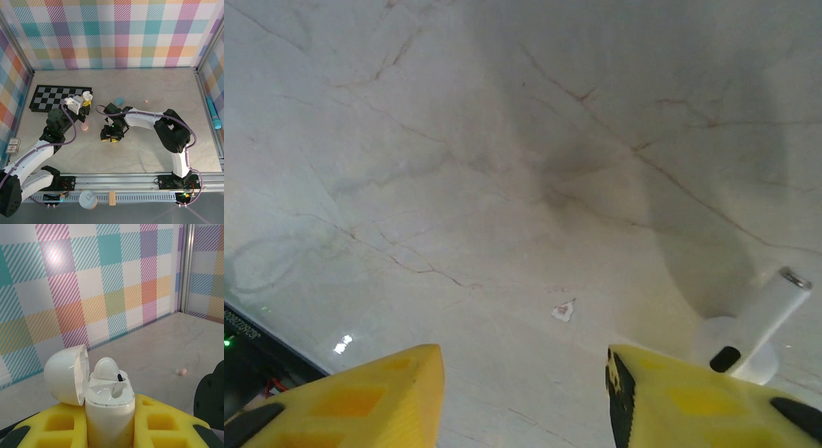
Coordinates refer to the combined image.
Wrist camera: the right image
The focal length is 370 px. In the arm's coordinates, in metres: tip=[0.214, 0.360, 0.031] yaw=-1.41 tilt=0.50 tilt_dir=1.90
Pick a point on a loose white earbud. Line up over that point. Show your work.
Loose white earbud: at (761, 327)
Spot straight below the gripper: (557, 310)
Offset right in the picture ≈ 0.047 m
Offset up in the picture ≈ 0.018 m (as if seen from straight overhead; perspective puts the point's pixel below the landing spot)
Picture right, in the arm's axes = (cos(yaw), sin(yaw)) = (cos(-1.41), sin(-1.41)) = (0.160, -0.987)
Picture up, in the arm's axes = (-sin(yaw), cos(yaw)) = (0.987, 0.160)
Move = offset right × picture right + offset up × picture up = 0.047 × (0.160, -0.987) + 0.018 × (0.987, 0.160) = (0.025, -0.044) m
Target = tip + move = (0.214, 0.360) + (0.025, -0.044) = (0.239, 0.316) m
Distance to move = √(0.025² + (-0.044)²) = 0.051 m
Already lined up (within 0.02 m)? 0.051 ≥ 0.02, so no
